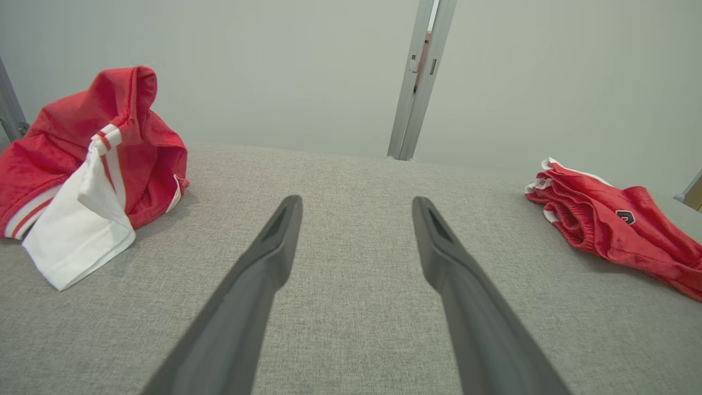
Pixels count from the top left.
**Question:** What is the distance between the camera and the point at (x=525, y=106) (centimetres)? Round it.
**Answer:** ~71 centimeters

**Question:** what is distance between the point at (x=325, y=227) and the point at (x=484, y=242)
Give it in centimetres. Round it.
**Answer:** ~17 centimeters

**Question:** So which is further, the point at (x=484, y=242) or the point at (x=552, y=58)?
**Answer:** the point at (x=552, y=58)

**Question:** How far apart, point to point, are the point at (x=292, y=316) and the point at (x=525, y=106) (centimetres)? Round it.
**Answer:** ~78 centimeters

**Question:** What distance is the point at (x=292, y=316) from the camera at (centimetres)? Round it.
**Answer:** ~20 centimeters

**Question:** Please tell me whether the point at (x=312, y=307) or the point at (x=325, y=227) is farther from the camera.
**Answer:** the point at (x=325, y=227)

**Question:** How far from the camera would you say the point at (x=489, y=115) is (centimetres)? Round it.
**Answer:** ~72 centimeters

